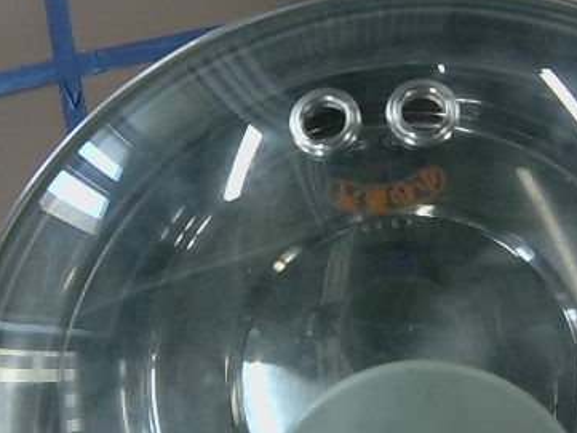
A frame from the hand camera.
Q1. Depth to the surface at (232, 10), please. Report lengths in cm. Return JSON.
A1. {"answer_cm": 31.6}

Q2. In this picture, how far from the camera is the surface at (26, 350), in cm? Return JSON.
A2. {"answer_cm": 19.8}

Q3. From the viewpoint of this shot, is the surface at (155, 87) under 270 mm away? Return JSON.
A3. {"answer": true}

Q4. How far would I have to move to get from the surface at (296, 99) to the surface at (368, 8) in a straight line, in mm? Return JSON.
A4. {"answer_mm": 30}

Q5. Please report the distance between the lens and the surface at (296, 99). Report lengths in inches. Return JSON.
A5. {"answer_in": 7.7}

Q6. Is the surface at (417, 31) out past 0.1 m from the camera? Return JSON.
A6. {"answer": true}

